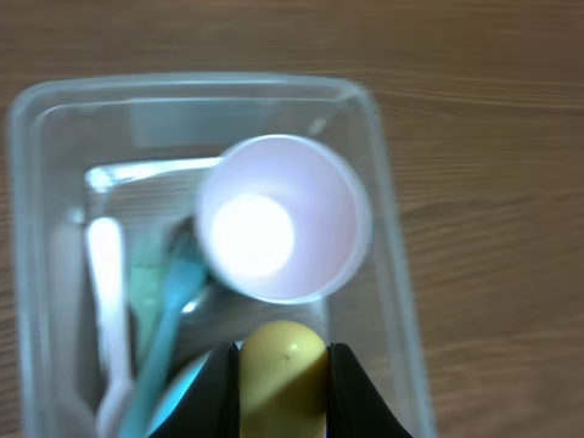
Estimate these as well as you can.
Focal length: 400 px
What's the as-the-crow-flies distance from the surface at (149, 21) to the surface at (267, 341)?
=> ~30.2 centimeters
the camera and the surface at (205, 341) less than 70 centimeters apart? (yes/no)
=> Yes
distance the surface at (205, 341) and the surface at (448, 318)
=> ~20.3 centimeters
